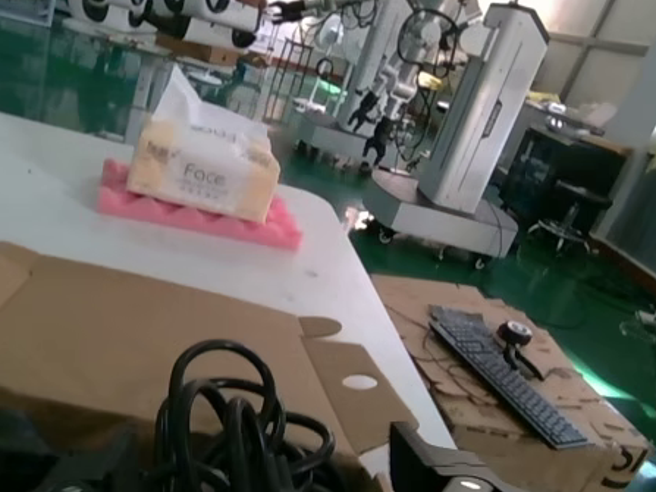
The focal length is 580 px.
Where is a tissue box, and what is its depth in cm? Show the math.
Pixel: (203, 156)
Edges: (144, 126), (279, 171)
Span in pixels = sqrt((279 - 144)**2 + (171 - 126)**2) = 142 px
Actual span ~ 15.3 cm
Depth = focal length * actual span / span in pixels = 580 * 15.3 / 142 = 62.5 cm
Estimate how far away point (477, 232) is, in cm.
265.1
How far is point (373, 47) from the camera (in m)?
3.464
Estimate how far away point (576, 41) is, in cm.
473.5
